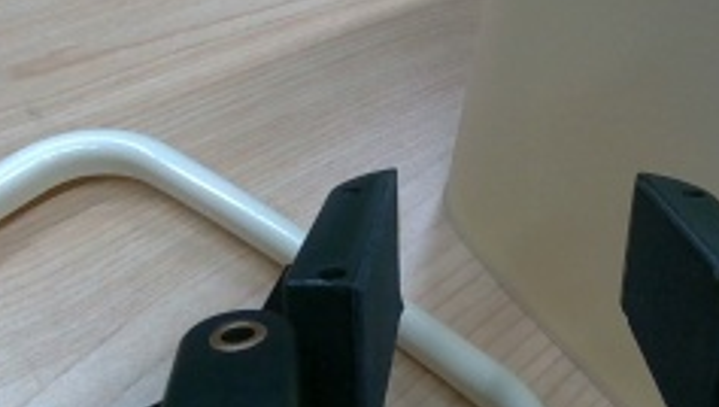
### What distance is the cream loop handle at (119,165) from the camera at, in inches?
7.2 inches.

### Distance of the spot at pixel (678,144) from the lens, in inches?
4.1 inches.

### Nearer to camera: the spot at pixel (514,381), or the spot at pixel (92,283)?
The spot at pixel (514,381).

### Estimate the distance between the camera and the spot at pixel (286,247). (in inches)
6.8 inches.

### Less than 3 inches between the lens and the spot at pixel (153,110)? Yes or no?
No.

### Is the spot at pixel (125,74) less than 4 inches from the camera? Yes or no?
No.

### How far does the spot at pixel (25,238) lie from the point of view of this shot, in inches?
7.1 inches.

